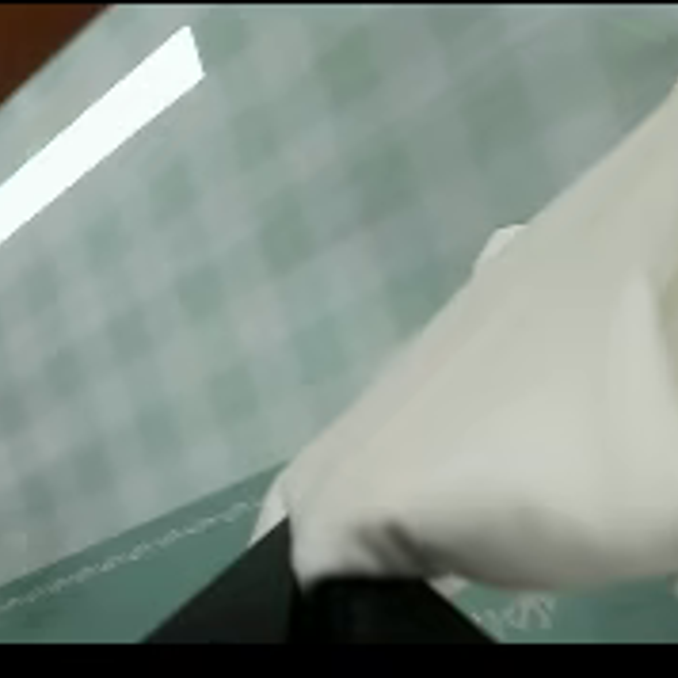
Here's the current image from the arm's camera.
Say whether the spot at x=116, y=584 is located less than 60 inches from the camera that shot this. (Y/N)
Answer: Y.
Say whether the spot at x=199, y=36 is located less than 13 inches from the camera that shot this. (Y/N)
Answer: N.
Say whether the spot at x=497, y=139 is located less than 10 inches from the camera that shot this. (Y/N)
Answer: N.
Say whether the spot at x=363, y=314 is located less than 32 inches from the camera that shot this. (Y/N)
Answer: Y.
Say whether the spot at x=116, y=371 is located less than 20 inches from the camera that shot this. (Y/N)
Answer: N.
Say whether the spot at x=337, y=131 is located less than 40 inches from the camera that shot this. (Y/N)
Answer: Y.
